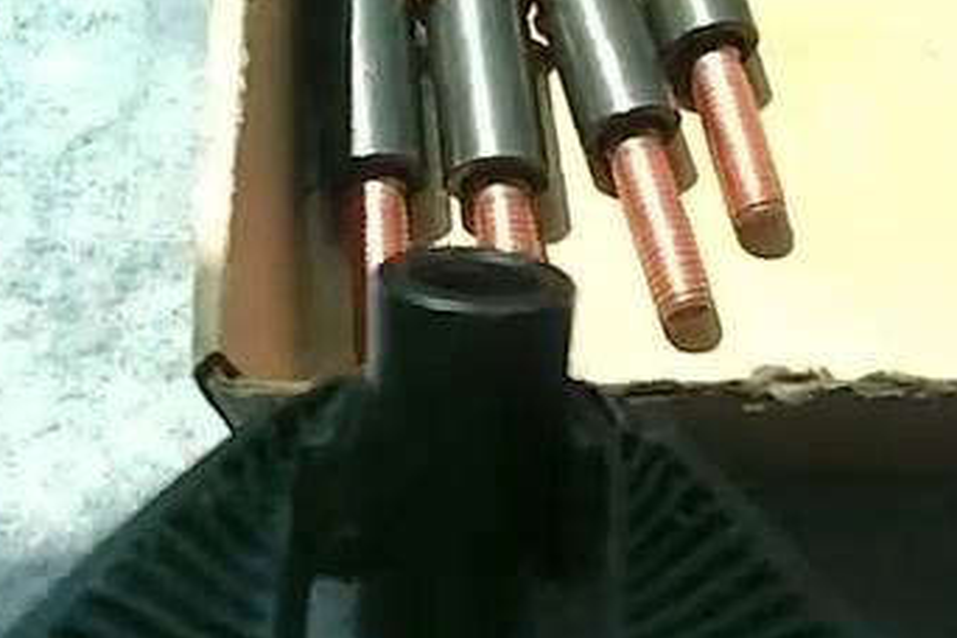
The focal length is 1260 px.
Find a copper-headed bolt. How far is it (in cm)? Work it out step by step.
Position in the image: (591, 18)
Edge pixels: (585, 145), (675, 115)
Apparent span = sqrt((675 - 585)^2 + (145 - 115)^2) = 95 px
Real span ≈ 1.6 cm
Distance = focal length * real span / apparent span = 1260 * 1.6 / 95 = 21.2 cm
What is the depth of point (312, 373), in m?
0.197
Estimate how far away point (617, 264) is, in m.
0.210
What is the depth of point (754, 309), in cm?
20.6
